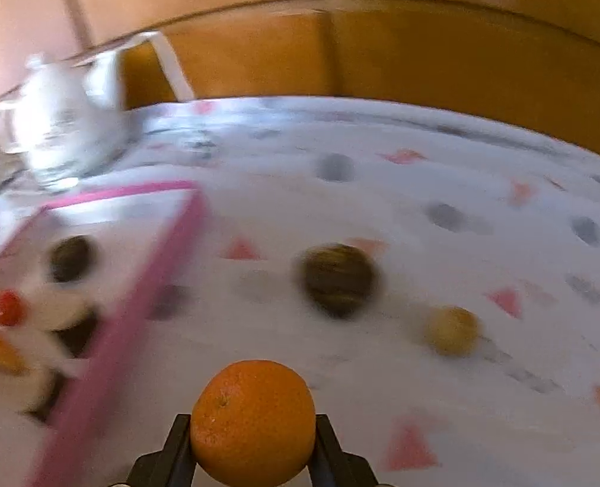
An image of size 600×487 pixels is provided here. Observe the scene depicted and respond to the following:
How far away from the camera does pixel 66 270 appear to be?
0.230 m

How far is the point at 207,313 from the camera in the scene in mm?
207

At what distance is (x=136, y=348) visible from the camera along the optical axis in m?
0.187

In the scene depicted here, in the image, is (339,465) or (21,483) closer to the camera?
(339,465)

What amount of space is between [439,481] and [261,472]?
9.5cm

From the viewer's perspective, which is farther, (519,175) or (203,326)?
(519,175)

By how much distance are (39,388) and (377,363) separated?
176 mm

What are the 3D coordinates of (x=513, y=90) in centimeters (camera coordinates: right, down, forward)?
(25.0, -19.2, 34.8)

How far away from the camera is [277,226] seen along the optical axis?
10.57 inches

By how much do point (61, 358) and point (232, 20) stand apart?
428 millimetres

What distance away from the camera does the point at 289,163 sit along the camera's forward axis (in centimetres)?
32.3

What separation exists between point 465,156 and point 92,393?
369 mm

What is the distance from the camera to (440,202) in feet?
0.932

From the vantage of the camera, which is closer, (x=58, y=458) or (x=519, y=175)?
(x=58, y=458)

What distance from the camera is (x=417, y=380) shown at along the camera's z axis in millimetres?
168

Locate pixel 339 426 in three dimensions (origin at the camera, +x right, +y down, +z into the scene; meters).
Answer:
(0.020, 0.082, 0.150)

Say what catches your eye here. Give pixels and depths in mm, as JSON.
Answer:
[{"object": "dark fruit", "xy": [338, 278], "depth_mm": 198}, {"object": "pink-rimmed tray", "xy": [117, 380], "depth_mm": 170}, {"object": "small yellow fruit", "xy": [450, 330], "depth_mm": 170}]

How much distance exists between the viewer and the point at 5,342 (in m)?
0.182
